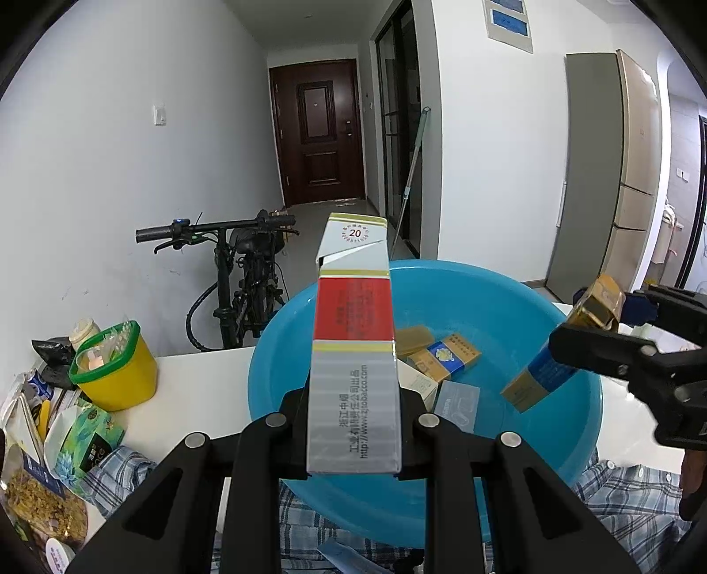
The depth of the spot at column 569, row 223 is 130.7 cm.
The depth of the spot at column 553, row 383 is 10.7 cm.
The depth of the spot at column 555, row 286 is 155.8 cm.
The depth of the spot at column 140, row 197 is 69.9 cm.
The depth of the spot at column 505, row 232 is 144.6 cm.
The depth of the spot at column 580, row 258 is 125.9 cm.
